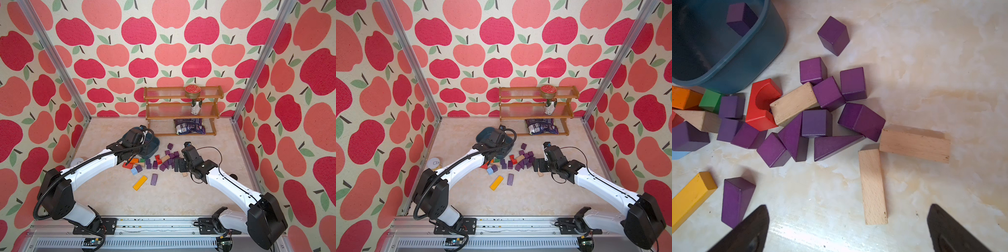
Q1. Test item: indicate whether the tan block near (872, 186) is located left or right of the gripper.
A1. Right.

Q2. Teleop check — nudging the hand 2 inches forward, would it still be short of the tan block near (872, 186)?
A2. Yep.

